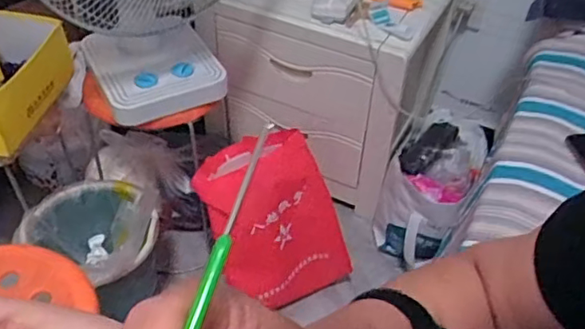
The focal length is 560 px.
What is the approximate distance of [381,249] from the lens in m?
1.391

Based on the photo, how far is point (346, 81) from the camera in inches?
48.21

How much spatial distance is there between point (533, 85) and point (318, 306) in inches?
25.72

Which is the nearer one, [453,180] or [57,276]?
[57,276]

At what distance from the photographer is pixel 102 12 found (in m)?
0.917

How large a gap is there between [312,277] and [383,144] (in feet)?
1.139

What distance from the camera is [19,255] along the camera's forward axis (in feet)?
2.582

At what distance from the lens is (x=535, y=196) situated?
0.805 m

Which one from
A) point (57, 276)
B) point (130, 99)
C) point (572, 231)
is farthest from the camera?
point (130, 99)

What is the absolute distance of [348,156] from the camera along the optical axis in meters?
1.361

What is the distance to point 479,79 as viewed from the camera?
1.696 meters

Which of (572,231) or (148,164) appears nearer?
(572,231)

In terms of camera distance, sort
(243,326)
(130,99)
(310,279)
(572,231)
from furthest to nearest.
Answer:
(310,279)
(130,99)
(572,231)
(243,326)

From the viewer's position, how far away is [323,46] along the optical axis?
3.939 ft

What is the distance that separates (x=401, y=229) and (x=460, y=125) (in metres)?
0.302

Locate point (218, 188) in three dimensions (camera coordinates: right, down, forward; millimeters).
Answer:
(-133, 42, 1016)

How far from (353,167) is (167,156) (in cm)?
44.8

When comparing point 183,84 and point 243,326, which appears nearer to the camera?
point 243,326

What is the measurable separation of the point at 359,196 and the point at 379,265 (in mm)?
184

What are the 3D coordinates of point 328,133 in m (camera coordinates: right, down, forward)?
(0.086, -0.073, 1.340)

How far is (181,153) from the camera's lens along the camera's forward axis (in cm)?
133.7

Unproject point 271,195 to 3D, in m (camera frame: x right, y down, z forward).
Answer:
(-0.039, 0.058, 1.067)

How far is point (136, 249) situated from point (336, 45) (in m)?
0.575
